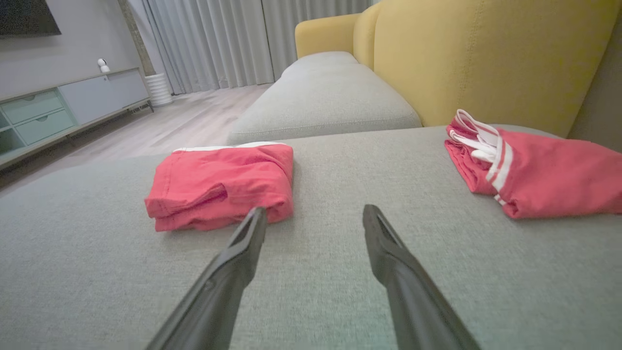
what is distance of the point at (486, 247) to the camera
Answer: ~0.19m.
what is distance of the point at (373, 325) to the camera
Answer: ~0.16m.
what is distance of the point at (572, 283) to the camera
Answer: ~0.16m.
